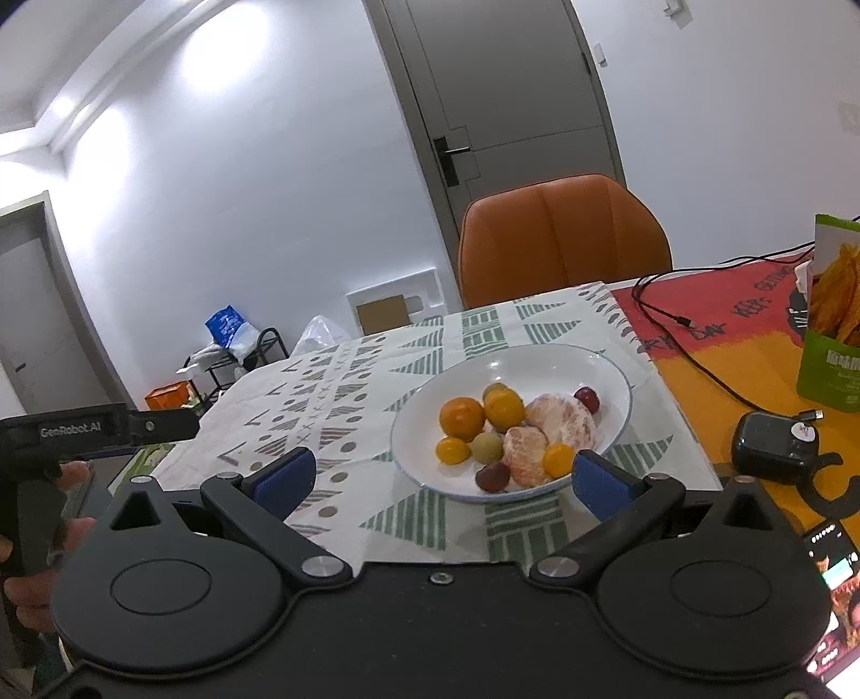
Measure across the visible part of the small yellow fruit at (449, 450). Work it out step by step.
Physical size ≈ 2.8 cm
Endpoints: (436, 455), (468, 445)
Size in the image = √((468 − 436)² + (455 − 445)²) = 34 px
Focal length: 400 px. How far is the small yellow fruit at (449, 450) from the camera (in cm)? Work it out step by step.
Depth = focal length × physical size / size in the image = 400 × 2.8 / 34 = 32.9 cm
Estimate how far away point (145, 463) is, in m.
2.094
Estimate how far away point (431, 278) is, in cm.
184.4
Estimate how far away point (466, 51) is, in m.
1.380
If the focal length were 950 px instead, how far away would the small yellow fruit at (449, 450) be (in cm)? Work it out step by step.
Depth = focal length × physical size / size in the image = 950 × 2.8 / 34 = 78.2 cm
